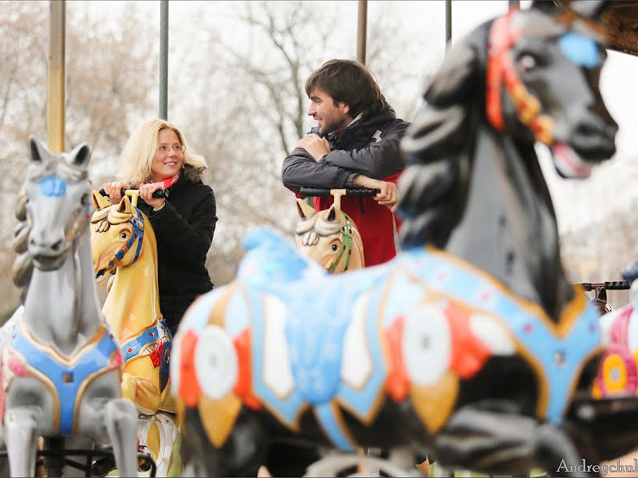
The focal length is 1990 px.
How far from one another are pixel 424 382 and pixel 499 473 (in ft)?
1.06

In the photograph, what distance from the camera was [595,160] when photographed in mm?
4564

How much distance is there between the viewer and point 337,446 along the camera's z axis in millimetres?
5141

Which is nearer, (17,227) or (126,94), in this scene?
(17,227)

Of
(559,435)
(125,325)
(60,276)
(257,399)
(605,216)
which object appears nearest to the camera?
(559,435)

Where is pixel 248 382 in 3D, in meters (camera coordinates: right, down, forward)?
(-0.19, 0.38, 5.28)

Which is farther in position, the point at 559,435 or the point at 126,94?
the point at 126,94

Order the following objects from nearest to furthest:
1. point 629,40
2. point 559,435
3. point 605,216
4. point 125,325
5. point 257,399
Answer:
1. point 559,435
2. point 257,399
3. point 125,325
4. point 629,40
5. point 605,216

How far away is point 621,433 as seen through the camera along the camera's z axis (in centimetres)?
502

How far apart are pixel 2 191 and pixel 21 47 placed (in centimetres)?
189

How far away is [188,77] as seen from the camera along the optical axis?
29169mm

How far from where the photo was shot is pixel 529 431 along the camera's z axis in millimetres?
4411

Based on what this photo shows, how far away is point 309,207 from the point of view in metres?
8.41

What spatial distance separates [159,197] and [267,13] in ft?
70.9

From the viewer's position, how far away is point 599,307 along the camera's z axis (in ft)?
34.5

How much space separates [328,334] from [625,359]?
237 cm

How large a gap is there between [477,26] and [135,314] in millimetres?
4345

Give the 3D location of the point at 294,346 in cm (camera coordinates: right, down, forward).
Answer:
(-6, 27, 509)

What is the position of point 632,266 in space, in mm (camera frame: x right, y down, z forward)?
(1173, 103, 7463)

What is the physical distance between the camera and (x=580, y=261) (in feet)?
88.3

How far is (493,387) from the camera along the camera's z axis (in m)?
4.49

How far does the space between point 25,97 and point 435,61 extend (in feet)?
22.4
